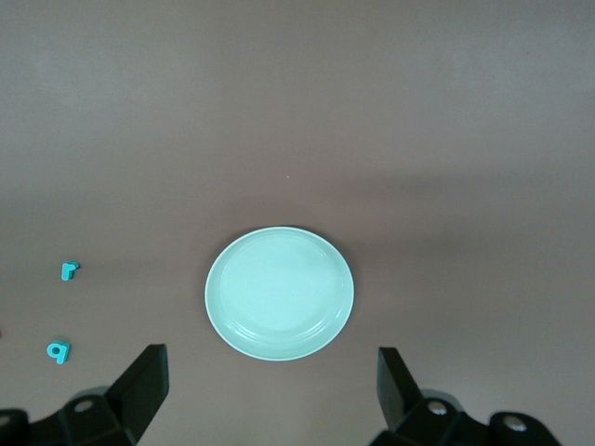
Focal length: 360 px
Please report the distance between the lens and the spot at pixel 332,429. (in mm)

Approximately 585 mm.

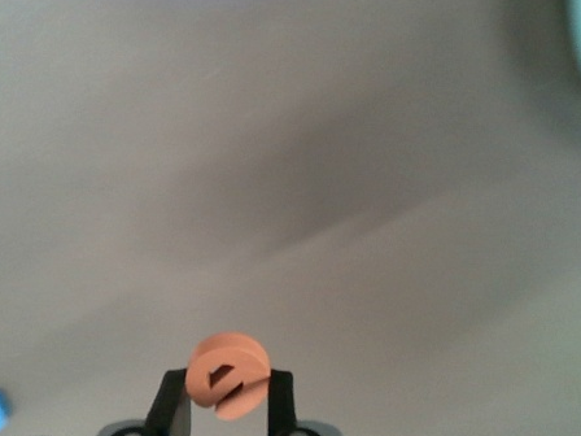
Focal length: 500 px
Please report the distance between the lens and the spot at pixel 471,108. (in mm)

Approximately 238 mm.

